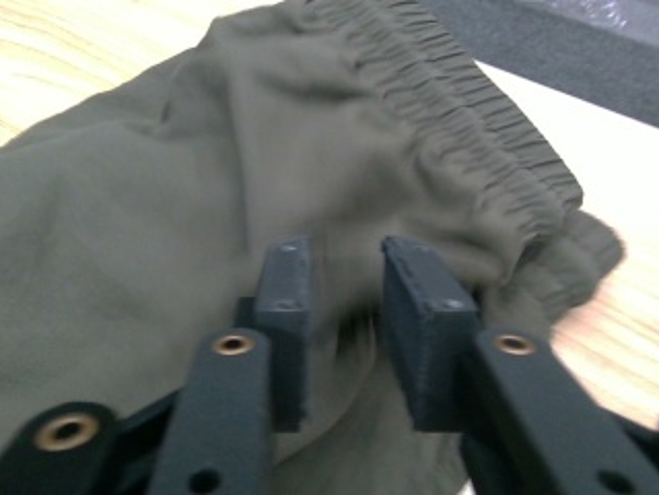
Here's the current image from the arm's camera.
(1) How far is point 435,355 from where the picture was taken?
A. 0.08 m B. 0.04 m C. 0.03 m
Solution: A.
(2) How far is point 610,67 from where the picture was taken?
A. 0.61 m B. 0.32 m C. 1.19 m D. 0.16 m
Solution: C.
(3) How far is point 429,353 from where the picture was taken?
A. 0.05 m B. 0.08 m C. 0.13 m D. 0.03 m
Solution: B.
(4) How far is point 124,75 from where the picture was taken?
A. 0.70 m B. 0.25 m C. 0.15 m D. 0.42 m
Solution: B.
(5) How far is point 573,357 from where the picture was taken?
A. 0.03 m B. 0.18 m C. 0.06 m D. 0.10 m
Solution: B.
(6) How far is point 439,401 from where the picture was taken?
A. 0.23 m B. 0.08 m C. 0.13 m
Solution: B.
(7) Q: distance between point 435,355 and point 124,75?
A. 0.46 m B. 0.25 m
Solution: B.
